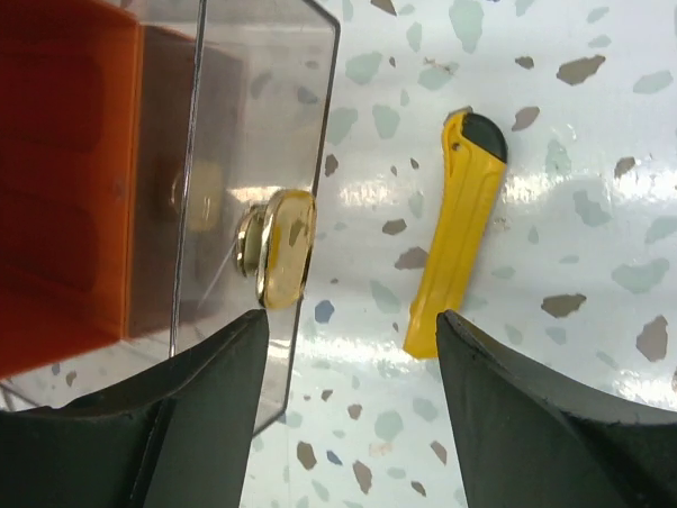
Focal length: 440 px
Input: i need the depth for the spot at pixel 614,125
[A] 7 in
[B] 2 in
[C] 3 in
[D] 5 in
Output: A
Input: Say the depth of the spot at pixel 616,12.
[A] 10 in
[B] 7 in
Output: B
Input: In this image, is the spot at pixel 265,457 over 9 in away from the camera?
[A] Yes
[B] No
Output: A
Input: Give the depth of the spot at pixel 449,496 relative to the camera.
[A] 10 in
[B] 16 in
Output: A
Input: What is the distance between the camera and the spot at pixel 666,85?
[A] 7 in
[B] 4 in
[C] 3 in
[D] 11 in
Output: A
Input: What's the camera's distance to the spot at pixel 534,266?
[A] 8 in
[B] 5 in
Output: A
Input: Please report the distance between the lens and the spot at pixel 38,339.
[A] 9 in
[B] 29 in
[C] 16 in
Output: A
Input: What is the true 3D distance from the spot at pixel 265,457 to the spot at pixel 616,12?
[A] 6 in
[B] 13 in
Output: B
